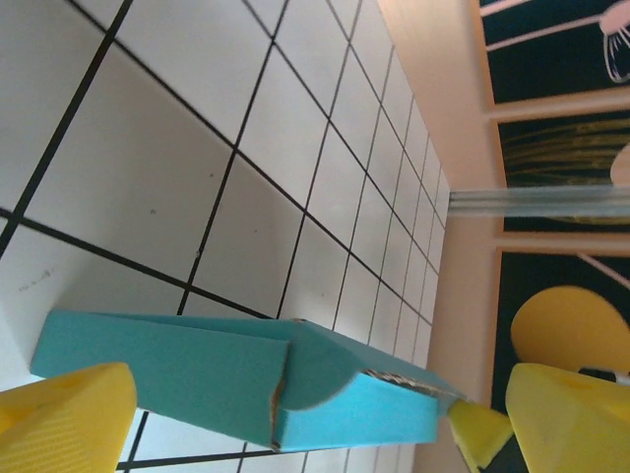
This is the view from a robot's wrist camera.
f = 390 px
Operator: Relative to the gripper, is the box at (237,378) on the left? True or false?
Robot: true
